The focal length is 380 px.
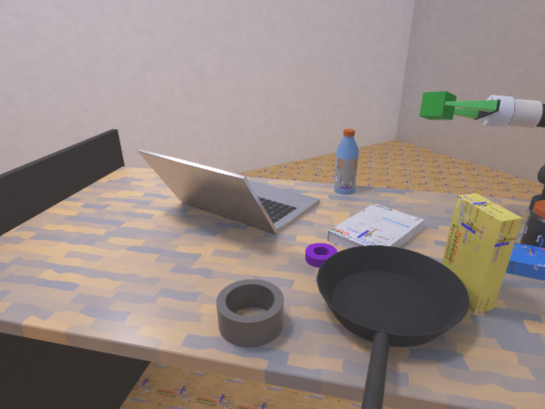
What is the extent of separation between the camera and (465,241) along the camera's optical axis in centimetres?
62.1

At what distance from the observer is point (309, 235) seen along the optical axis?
858mm

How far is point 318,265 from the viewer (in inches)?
29.19

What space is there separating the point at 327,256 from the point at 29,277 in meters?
0.568

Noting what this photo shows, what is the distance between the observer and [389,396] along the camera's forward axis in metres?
0.488

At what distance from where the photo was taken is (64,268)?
75.4cm

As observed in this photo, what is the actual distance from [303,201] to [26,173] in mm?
674

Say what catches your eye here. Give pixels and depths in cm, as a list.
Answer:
- laptop (230, 194): 80.8 cm
- bottle (346, 164): 102.6 cm
- cube (437, 105): 79.6 cm

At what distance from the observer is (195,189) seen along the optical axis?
89.1 cm

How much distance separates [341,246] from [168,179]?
43.9 centimetres

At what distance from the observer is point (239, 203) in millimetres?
823

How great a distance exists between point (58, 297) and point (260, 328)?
1.243 feet

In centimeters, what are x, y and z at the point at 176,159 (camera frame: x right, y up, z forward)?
(-20.1, 9.3, 81.6)

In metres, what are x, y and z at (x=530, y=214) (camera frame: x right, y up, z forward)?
(0.523, -0.021, 0.770)

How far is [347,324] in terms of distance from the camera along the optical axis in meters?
0.569
